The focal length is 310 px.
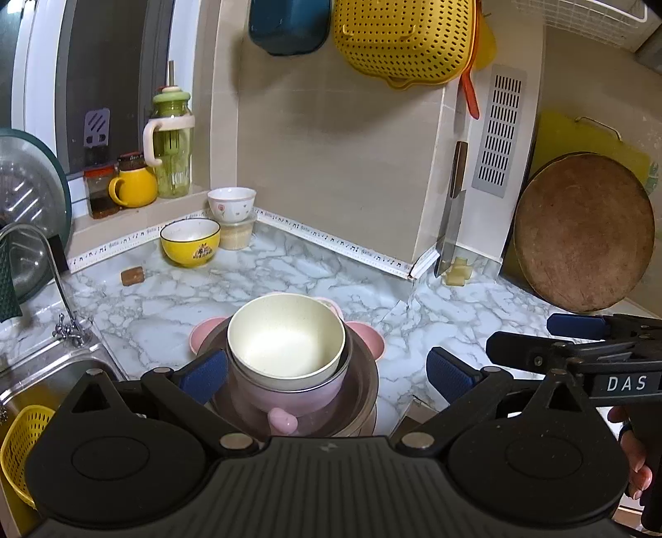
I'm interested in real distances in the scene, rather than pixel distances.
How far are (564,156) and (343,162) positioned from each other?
0.488 metres

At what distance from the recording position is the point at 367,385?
0.307m

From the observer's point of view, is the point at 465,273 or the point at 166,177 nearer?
the point at 166,177

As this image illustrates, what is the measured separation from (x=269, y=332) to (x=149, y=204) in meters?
0.465

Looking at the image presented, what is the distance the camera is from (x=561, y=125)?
52.1 cm

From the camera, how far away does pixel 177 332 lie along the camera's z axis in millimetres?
442

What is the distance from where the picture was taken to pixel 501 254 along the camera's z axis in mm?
658

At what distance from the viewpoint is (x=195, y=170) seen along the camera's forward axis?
27.85 inches

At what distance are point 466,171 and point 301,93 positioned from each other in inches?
15.86

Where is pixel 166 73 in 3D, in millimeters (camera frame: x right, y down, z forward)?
(-377, -475, 542)

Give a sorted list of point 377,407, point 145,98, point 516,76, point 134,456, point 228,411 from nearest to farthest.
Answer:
point 134,456 < point 228,411 < point 377,407 < point 516,76 < point 145,98

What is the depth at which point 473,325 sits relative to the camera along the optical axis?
528 mm

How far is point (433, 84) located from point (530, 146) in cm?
30.7

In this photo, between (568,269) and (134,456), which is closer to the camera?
(134,456)

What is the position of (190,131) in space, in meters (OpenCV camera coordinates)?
(-0.319, -0.337, 0.621)

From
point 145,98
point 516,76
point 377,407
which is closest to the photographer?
point 377,407

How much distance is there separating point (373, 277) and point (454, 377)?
48.2 cm

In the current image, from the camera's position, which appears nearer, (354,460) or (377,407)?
(354,460)

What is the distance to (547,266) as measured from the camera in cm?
59.2

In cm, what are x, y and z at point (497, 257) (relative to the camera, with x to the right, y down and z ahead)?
(40.7, -4.4, 66.7)

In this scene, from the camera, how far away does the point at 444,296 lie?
60.8 centimetres

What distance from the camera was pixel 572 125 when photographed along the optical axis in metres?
0.503

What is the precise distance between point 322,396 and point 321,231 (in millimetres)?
422
